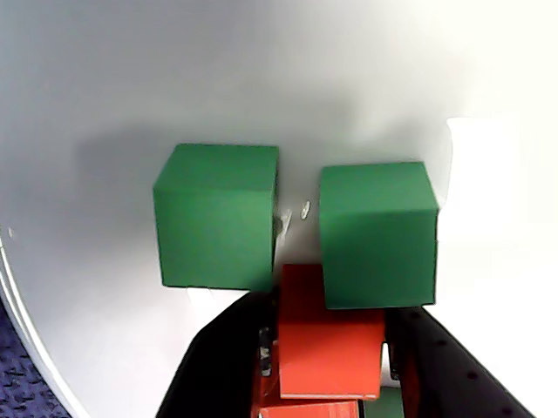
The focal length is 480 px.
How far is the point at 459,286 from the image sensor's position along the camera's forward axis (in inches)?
4.48

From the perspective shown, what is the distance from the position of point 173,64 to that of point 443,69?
54 mm

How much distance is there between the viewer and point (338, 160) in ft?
0.323

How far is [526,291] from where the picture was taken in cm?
11.6

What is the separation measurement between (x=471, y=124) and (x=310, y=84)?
3.5cm

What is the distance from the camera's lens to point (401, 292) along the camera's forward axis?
87 mm

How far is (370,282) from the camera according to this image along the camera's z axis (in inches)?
3.44

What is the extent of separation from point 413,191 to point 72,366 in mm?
108

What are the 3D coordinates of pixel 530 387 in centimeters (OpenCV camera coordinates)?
(7.2, 6.1, 13.4)

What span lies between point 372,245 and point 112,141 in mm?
58

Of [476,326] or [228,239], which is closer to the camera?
[228,239]

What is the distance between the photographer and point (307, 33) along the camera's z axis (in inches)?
3.43

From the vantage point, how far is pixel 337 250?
0.085 m

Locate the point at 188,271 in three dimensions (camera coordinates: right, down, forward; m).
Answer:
(-0.023, 0.012, 0.085)

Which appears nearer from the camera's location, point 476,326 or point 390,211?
point 390,211

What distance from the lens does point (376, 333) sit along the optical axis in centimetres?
9.6

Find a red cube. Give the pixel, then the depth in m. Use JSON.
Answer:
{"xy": [330, 335], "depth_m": 0.096}
